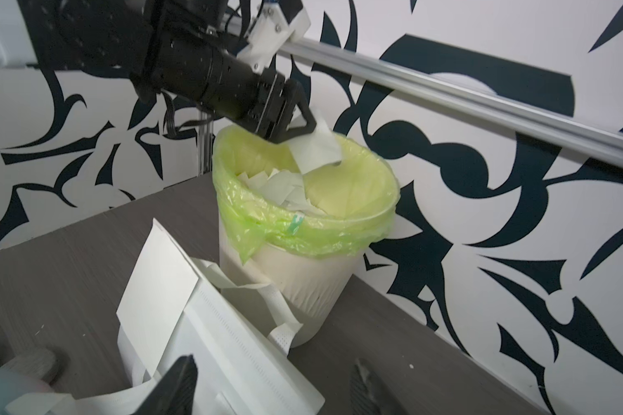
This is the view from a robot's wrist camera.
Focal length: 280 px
**Question:** left or right for the bin at (302,277)
A. left
B. right
**Answer:** B

**Question:** Say the depth of the bin at (302,277).
A. 8.9 inches
B. 13.8 inches
C. 5.8 inches
**Answer:** B

